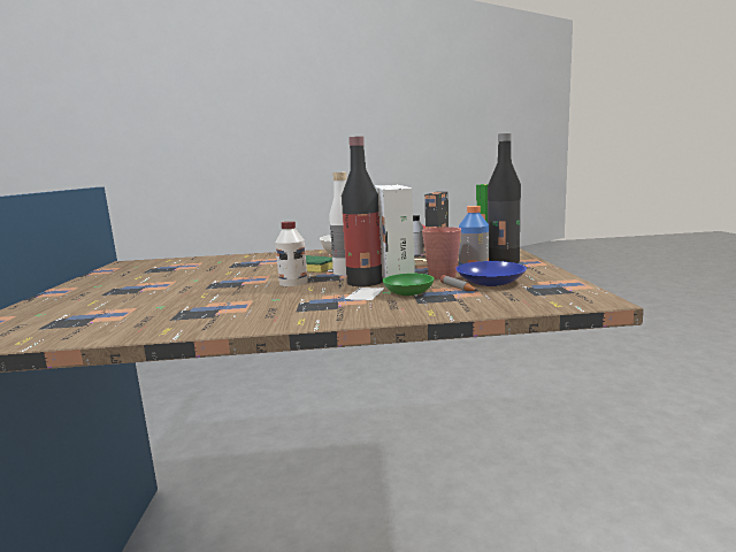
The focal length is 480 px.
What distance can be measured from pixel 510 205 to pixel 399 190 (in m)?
0.302

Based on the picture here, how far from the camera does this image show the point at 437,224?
123.1cm

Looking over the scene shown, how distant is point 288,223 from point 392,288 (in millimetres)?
282

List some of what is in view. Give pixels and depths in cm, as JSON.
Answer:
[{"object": "bottle", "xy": [291, 255], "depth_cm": 102.9}, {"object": "bowl", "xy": [408, 280], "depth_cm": 97.6}]

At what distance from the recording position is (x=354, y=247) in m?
0.991

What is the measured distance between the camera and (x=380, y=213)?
101.5 cm

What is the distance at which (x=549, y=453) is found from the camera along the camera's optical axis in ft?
5.510

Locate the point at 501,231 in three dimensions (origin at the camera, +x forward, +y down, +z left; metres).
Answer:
(1.109, -0.105, -0.314)

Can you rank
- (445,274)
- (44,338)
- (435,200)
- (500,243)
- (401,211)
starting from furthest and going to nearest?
(435,200) > (500,243) > (445,274) > (401,211) > (44,338)

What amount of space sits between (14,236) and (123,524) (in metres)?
0.870

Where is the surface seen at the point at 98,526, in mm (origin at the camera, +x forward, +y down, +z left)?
(1282, 640, 687)

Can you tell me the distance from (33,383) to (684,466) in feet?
6.148

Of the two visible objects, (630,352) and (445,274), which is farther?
(630,352)

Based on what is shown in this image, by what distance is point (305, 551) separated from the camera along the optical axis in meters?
1.337

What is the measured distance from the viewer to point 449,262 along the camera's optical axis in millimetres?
1020

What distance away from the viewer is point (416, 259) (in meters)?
1.240

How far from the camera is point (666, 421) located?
1.822 metres
